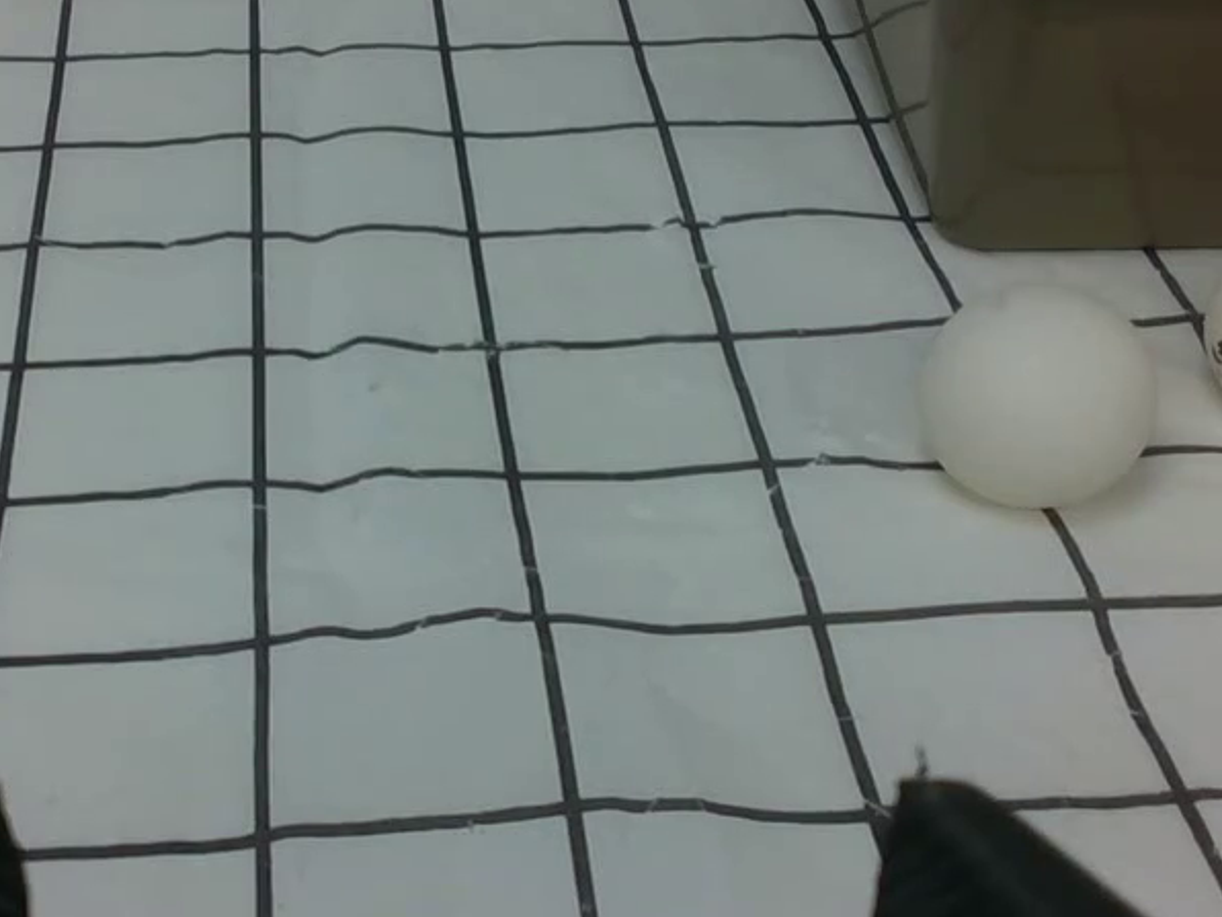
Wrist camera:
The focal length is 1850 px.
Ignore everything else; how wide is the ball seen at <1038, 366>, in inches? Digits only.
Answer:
1.6
